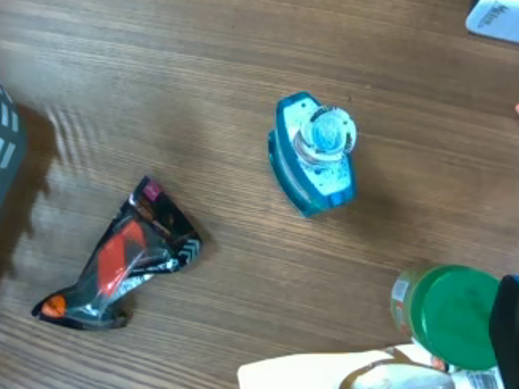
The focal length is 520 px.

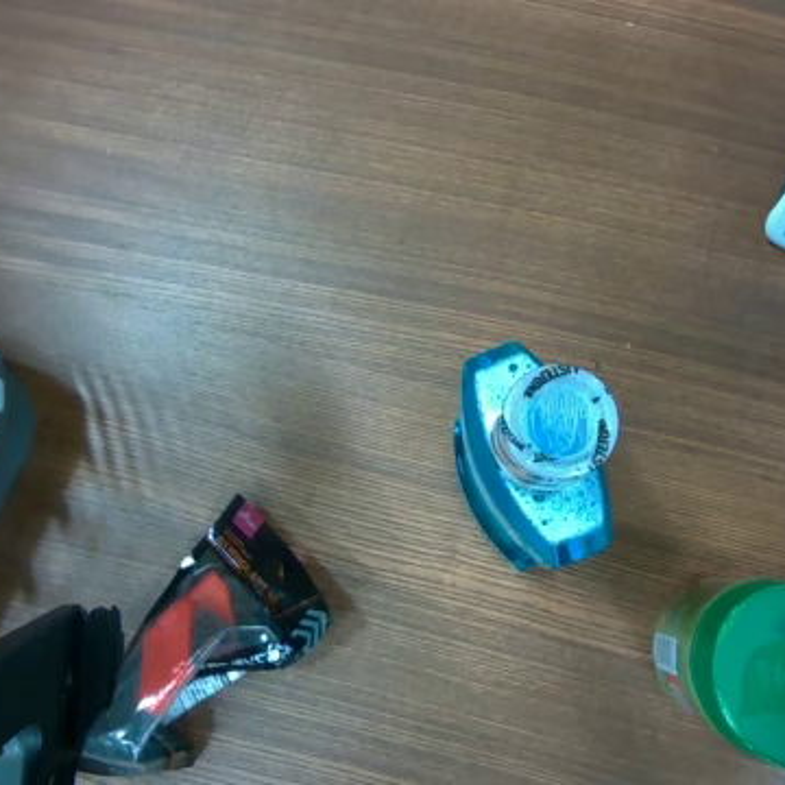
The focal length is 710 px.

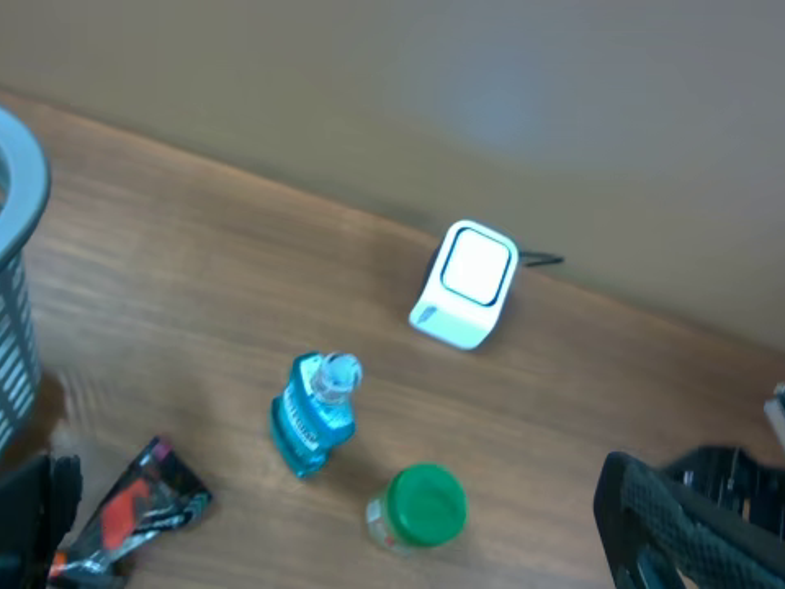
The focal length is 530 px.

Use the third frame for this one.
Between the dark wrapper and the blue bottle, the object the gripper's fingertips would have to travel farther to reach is the dark wrapper.
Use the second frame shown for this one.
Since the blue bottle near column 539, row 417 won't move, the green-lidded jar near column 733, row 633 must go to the left in the image to meet it.
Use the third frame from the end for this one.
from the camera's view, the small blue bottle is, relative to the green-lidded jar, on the left.
